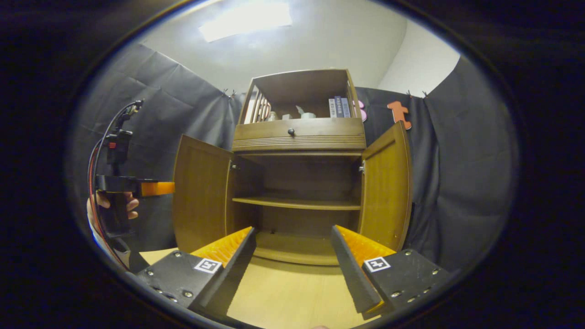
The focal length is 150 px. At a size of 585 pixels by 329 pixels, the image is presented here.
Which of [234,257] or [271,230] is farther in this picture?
[271,230]

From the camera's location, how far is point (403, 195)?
16.3cm

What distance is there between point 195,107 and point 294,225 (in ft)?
3.273

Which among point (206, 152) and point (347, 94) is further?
point (347, 94)

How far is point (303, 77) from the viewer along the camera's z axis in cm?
66.8

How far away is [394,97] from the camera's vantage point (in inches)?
27.98

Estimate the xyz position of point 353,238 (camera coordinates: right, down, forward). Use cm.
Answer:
(5.6, 7.4, 11.2)

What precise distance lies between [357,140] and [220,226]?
0.538 meters

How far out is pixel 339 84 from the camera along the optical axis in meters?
0.657

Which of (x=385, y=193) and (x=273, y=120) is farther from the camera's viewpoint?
(x=273, y=120)

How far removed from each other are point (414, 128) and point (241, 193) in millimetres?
1062

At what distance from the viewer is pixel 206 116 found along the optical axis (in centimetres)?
81.7

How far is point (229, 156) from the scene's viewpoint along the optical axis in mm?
470

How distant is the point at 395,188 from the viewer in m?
0.192

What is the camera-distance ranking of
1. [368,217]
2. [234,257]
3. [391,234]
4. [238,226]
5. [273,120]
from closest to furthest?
1. [234,257]
2. [391,234]
3. [368,217]
4. [238,226]
5. [273,120]

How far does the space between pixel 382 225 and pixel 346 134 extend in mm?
309

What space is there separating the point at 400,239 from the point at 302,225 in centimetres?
57.6

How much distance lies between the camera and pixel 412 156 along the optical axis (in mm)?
654

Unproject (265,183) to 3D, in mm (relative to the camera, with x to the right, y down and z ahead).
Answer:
(-140, 91, 729)

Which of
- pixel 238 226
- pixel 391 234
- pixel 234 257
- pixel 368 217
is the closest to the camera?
pixel 234 257

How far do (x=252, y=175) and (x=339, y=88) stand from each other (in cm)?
71.4

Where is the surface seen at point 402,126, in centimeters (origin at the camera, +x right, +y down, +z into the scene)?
(16.6, -7.2, 16.7)

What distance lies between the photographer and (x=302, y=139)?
17.57 inches
